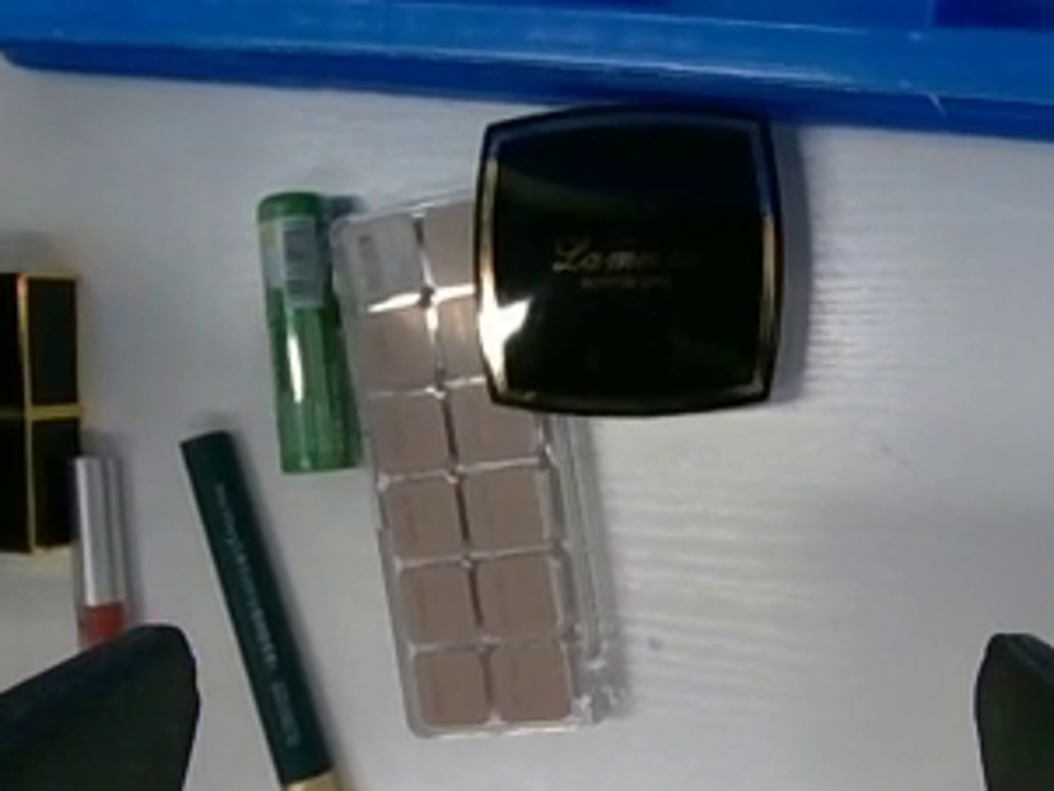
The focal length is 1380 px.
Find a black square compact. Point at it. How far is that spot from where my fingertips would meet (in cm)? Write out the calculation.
Where the fingertips would meet: at (579, 663), depth ≈ 14.9 cm
Black square compact: at (628, 218), depth ≈ 29.4 cm
Ahead = object depth − fingertip depth = 29.4 − 14.9 = 14.5 cm
Right of the fingertips ≈ 0.5 cm
Down from the fingertips ≈ -7.6 cm
Straight-line distance = √(ahead² + right² + down²) = √(14.5² + 0.5² + (-7.6)²) = 16.4 cm
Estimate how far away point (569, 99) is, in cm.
31.5
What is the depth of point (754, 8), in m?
0.30
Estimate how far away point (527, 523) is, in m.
0.32
